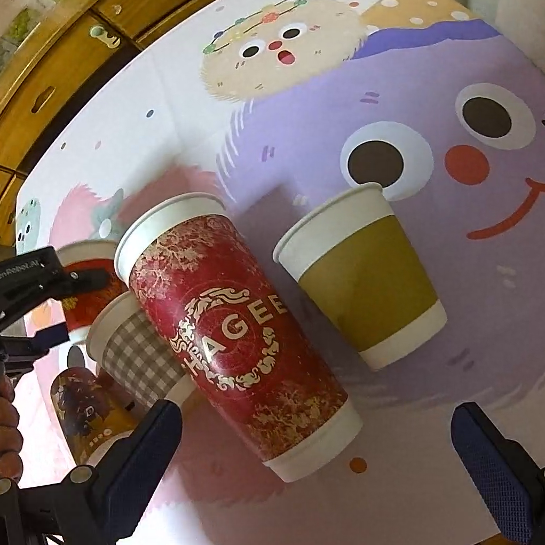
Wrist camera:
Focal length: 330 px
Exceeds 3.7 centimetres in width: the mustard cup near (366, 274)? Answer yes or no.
Yes.

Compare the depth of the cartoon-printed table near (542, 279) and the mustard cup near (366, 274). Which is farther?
The cartoon-printed table.

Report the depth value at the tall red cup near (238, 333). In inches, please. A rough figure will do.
Approximately 6 inches.

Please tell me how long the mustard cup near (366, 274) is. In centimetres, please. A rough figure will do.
Approximately 8 centimetres.

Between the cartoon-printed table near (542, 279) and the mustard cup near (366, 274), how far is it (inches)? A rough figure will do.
Approximately 5 inches.

